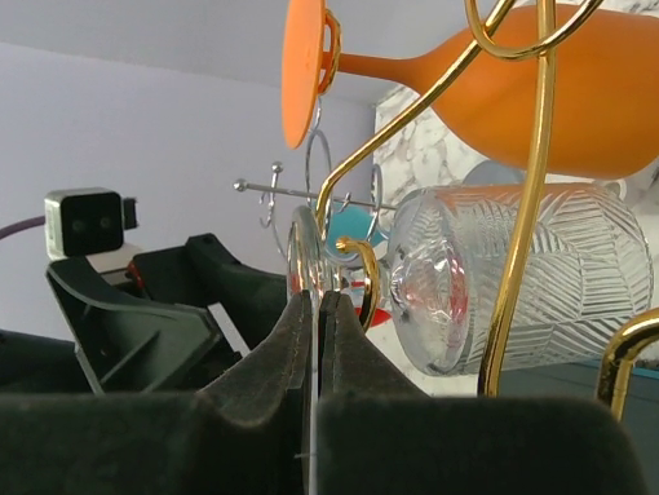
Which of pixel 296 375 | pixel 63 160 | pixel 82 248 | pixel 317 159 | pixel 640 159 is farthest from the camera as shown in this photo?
pixel 317 159

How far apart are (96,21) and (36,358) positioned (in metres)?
0.586

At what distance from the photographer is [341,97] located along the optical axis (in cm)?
99.7

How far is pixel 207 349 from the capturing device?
240 mm

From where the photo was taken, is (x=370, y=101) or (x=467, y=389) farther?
(x=370, y=101)

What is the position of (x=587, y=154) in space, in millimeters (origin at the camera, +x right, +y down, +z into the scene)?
(116, -42, 222)

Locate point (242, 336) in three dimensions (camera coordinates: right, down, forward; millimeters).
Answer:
(-56, 57, 327)

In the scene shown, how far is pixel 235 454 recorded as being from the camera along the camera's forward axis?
4.6 centimetres

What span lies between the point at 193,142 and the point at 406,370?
21.07 inches

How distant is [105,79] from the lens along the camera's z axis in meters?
0.858

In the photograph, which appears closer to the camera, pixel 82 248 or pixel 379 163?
pixel 82 248

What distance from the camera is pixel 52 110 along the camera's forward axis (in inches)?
32.67

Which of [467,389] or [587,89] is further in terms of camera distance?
[467,389]

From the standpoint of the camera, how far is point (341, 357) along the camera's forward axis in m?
0.093

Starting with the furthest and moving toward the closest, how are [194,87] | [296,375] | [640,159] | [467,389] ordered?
[194,87]
[467,389]
[640,159]
[296,375]

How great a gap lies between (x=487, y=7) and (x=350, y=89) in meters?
0.359

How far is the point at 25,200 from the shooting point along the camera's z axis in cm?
81.4

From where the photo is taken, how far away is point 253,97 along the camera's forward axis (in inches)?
37.15

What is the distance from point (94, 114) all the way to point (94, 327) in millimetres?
677

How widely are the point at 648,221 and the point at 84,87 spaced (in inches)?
33.09

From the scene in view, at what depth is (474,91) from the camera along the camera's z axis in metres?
0.211

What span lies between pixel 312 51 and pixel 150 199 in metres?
0.753

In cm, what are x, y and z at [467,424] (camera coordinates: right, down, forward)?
(0.9, 1.1, 3.1)
